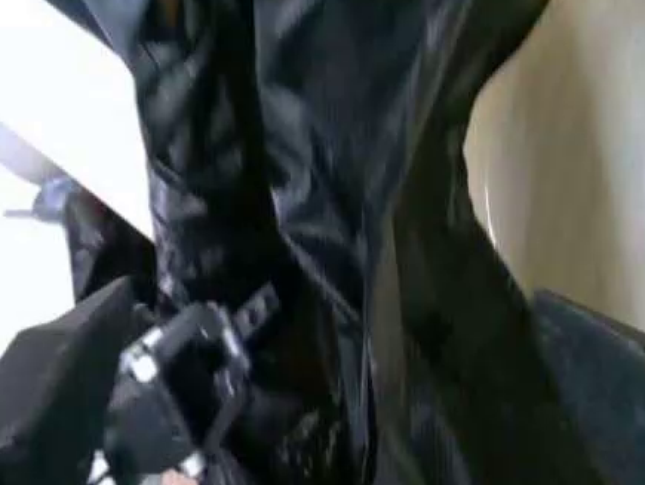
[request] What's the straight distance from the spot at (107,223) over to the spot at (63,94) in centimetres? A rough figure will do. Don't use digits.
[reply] twenty-nine centimetres
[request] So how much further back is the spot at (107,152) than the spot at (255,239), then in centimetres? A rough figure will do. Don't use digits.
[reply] forty-three centimetres
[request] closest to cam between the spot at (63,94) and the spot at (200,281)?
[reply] the spot at (200,281)
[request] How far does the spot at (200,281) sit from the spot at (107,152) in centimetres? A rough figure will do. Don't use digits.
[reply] fifty-one centimetres
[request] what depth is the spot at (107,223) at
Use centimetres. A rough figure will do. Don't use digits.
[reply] eighty-four centimetres
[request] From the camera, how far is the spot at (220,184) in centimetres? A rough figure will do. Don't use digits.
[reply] twenty-one centimetres
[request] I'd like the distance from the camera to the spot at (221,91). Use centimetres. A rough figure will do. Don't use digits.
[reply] nineteen centimetres
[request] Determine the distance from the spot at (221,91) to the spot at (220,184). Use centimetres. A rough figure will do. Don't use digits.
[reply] three centimetres
